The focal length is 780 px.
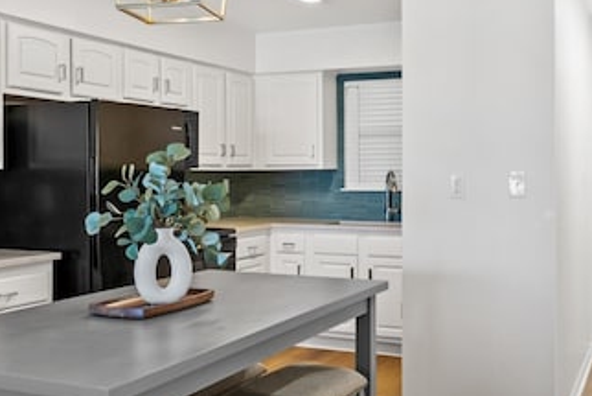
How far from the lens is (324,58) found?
5.88 meters

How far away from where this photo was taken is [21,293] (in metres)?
3.57

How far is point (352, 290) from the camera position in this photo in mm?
2591

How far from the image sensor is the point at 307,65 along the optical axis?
595 cm

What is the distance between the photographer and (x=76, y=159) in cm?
377

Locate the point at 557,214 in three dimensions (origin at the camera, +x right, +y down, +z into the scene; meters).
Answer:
(1.20, 0.07, 3.56)

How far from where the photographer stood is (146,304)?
223 cm

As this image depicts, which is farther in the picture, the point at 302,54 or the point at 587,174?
the point at 302,54

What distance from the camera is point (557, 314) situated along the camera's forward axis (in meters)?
3.56

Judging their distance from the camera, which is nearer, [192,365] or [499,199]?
[192,365]

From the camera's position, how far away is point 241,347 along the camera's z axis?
75.5 inches

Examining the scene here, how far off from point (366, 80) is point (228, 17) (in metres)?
1.25

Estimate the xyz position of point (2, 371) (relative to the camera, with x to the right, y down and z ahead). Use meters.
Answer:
(-0.59, 0.35, 1.61)

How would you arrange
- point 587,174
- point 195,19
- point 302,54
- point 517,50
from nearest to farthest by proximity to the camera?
point 195,19 → point 517,50 → point 587,174 → point 302,54

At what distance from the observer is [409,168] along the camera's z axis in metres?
3.79

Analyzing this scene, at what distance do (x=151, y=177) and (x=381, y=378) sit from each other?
3102 mm

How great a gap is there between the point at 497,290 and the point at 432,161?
0.67 metres

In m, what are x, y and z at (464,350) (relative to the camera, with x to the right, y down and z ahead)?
(0.79, 0.71, 3.68)

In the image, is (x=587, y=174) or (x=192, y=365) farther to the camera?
(x=587, y=174)

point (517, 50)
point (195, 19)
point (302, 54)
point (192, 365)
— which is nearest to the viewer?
point (192, 365)

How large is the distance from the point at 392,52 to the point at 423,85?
1.95 metres

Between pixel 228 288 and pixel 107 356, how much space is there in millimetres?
944

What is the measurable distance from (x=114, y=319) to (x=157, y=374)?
587mm
